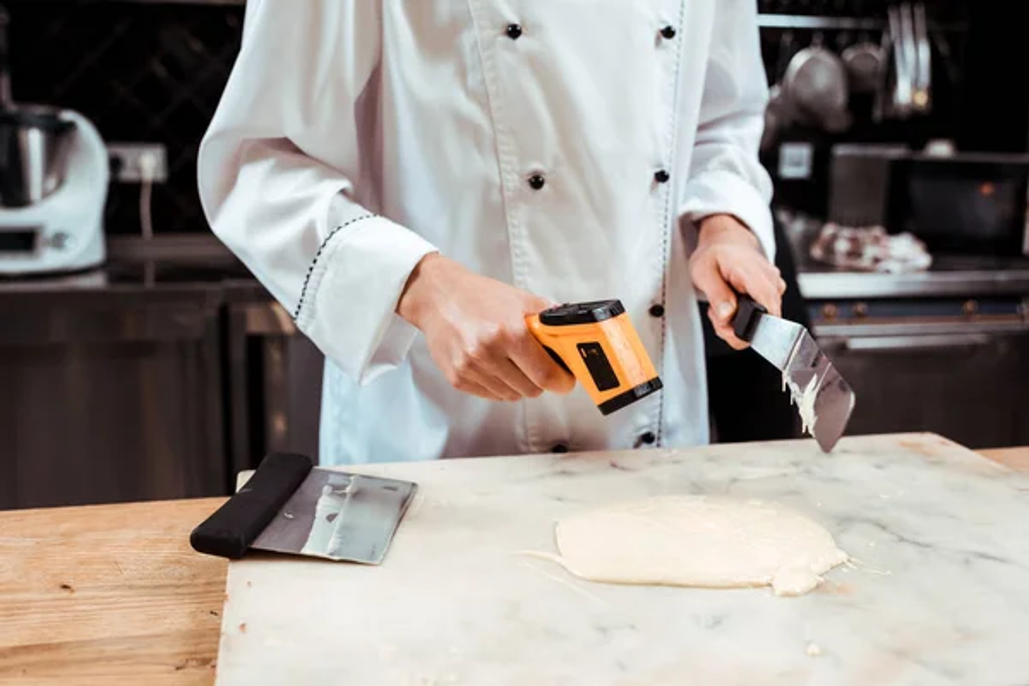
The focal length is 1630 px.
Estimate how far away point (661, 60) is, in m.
1.465
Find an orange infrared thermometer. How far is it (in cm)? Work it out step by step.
Pixel: (599, 350)
Opposite edges: (549, 309), (650, 393)
Apparent size = sqrt((650 - 549)**2 + (393 - 309)**2) = 131 px
Actual size ~ 10.0 cm
Depth = focal length * actual size / apparent size = 1630 * 10.0 / 131 = 124.4 cm
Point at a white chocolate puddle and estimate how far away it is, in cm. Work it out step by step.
Pixel: (697, 544)
Opposite edges: (556, 534), (844, 554)
Apparent size = sqrt((844 - 556)**2 + (554 - 534)**2) = 289 px
Actual size ~ 21.8 cm
Depth = focal length * actual size / apparent size = 1630 * 21.8 / 289 = 123.0 cm
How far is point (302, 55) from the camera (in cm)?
136.4
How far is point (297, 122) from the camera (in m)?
1.374
